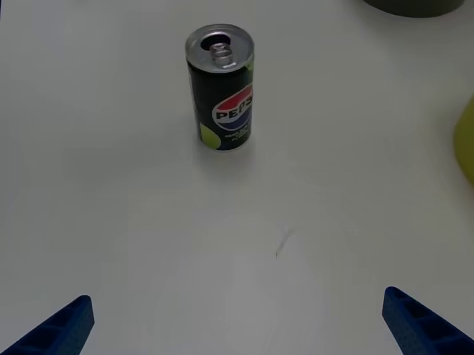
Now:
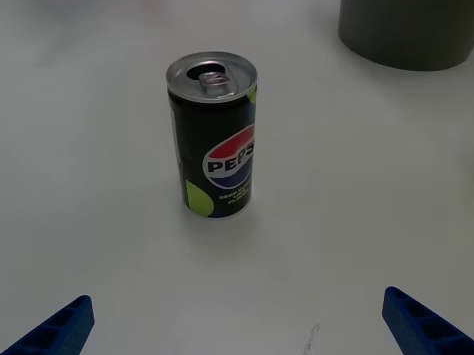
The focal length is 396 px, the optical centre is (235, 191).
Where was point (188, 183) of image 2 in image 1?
[201, 124]
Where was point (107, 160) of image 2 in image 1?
[138, 99]
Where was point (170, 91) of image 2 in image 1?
[188, 60]
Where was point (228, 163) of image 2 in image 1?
[231, 113]
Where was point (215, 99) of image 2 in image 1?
[221, 69]
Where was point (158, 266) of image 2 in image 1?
[178, 186]
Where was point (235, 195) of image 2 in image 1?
[237, 134]
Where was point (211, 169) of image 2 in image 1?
[218, 117]
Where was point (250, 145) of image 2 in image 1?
[249, 98]
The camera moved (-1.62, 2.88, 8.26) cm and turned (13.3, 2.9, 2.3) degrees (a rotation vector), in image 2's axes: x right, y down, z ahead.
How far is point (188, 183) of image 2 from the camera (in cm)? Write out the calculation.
In image 1: (201, 124)
Lens distortion: small
Corrected for the turn = (201, 124) rotated by (-13.3, -2.9, -2.3) degrees = (180, 218)
Parallax in y = 218 - 183 = 35 px
Pixels from centre = 218 - 191 = 27 px
Depth = (focal length × move down - pixels from centre × move ahead) / parallax = (396 × 2.88 - 27 × 8.26) / 35 = (1140.48 - 223.02) / 35 = 917.46 / 35 = 26.2 cm
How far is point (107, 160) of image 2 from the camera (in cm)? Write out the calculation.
In image 1: (138, 99)
Lens distortion: small
Corrected for the turn = (138, 99) rotated by (-13.3, -2.9, -2.3) degrees = (117, 196)
Parallax in y = 196 - 160 = 36 px
Pixels from centre = 196 - 191 = 5 px
Depth = (focal length × move down - pixels from centre × move ahead) / parallax = (396 × 2.88 - 5 × 8.26) / 36 = (1140.48 - 41.3) / 36 = 1099.18 / 36 = 30.5 cm
